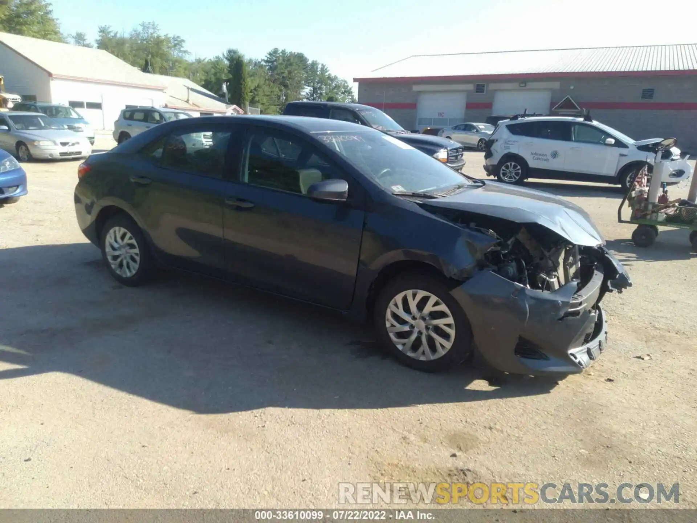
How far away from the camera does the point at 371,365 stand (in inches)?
165

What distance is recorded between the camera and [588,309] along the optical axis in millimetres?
3926

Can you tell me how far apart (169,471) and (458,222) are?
8.22 feet

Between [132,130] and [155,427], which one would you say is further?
[132,130]

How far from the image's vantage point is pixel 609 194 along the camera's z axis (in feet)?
45.8

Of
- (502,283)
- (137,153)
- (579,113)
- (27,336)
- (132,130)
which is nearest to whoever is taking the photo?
(502,283)

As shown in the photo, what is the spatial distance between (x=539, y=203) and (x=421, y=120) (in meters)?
39.3

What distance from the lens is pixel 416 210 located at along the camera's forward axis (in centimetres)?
403

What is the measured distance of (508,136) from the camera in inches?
576

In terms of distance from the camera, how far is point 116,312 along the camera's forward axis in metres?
5.08

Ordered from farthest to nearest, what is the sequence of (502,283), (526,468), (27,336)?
1. (27,336)
2. (502,283)
3. (526,468)

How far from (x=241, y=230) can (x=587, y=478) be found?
3.19 meters

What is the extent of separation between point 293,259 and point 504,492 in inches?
94.3

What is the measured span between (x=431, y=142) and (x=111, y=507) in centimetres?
1081

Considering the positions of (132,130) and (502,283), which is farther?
(132,130)

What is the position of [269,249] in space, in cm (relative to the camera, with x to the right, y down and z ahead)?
(-67, -10, 460)

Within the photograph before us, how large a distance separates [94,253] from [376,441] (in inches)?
201

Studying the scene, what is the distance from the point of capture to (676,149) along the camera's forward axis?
1374cm

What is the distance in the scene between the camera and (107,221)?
18.7 ft

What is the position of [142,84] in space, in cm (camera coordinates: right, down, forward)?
(-1624, -1393, 4288)

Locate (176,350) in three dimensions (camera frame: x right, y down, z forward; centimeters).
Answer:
(-138, 71, 436)

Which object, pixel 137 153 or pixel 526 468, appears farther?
pixel 137 153

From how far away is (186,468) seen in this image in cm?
300
